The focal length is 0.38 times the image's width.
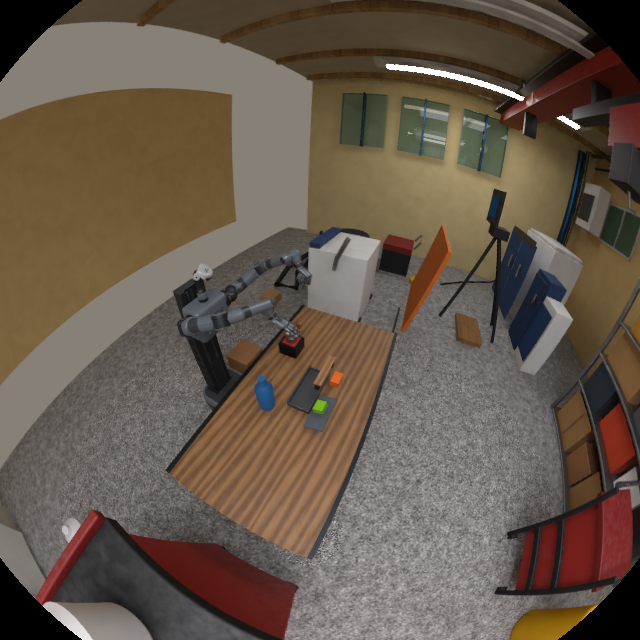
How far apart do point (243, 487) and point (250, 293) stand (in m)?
3.153

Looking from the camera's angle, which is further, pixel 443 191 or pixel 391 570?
pixel 443 191

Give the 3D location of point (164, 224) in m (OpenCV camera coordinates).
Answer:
(-3.790, -2.328, 4.684)

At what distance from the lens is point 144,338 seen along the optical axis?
275.6 centimetres

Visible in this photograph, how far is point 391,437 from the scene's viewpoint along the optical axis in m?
1.962

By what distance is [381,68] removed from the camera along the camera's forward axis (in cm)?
256.2

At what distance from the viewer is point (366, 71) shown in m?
2.813

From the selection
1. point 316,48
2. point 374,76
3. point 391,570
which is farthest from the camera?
point 374,76

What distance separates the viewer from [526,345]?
2.494 metres

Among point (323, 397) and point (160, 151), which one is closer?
point (323, 397)

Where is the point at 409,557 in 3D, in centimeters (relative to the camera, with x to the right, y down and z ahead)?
(67.4, 178.8, 108.0)

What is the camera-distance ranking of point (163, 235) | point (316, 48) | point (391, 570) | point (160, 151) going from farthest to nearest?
1. point (163, 235)
2. point (160, 151)
3. point (316, 48)
4. point (391, 570)

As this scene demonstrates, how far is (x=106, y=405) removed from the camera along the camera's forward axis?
185.9 cm

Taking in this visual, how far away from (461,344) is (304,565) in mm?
3172

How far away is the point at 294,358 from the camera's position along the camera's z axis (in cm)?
156.8

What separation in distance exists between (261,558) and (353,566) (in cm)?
66.6

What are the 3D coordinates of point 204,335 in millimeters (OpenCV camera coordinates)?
(-728, 98, 1395)

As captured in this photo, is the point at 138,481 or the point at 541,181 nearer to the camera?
the point at 138,481

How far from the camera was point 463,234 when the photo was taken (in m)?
4.552

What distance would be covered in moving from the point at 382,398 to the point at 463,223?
4452 millimetres

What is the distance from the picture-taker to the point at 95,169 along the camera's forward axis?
97.53 inches

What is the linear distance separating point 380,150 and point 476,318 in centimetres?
399.9

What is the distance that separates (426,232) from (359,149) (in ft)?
8.047
